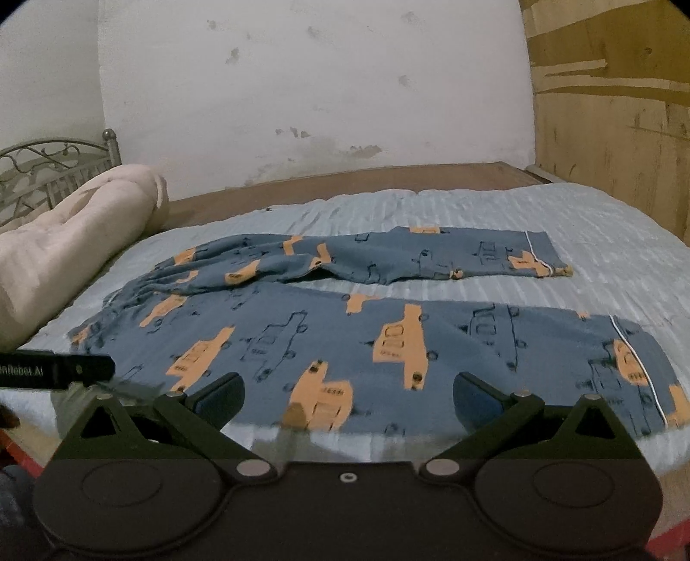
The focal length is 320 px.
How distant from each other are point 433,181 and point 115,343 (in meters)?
0.998

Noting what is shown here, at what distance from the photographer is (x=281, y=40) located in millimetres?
1099

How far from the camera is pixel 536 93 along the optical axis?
1.029 meters

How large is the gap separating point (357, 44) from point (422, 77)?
0.321m

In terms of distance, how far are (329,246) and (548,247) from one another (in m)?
0.296

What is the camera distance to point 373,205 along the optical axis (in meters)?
0.568

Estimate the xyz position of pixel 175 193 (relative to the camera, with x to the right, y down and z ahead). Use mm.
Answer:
(-967, -577, 1554)

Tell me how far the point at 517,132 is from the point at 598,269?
1.226m

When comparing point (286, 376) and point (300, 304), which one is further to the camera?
point (300, 304)

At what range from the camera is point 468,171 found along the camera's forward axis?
110.7cm

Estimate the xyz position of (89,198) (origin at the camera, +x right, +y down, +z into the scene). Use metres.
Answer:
(-0.845, -0.321, 0.762)

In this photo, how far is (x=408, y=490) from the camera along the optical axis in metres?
0.048

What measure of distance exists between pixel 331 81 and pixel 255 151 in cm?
48.9

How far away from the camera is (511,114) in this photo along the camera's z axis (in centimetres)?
115.1

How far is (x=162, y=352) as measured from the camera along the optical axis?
278 mm

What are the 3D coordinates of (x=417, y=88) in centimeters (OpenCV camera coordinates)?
(29.6, -90.3, 117.2)

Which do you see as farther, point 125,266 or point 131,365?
point 125,266

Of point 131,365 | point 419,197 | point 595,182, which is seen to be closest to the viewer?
point 131,365

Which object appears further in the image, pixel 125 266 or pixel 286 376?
pixel 125 266

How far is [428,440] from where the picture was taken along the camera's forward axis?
16.5 cm

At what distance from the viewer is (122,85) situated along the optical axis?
120.1 cm

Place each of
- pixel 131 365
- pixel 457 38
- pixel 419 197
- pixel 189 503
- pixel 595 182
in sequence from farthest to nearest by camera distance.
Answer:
1. pixel 457 38
2. pixel 595 182
3. pixel 419 197
4. pixel 131 365
5. pixel 189 503

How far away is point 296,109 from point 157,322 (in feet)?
4.236
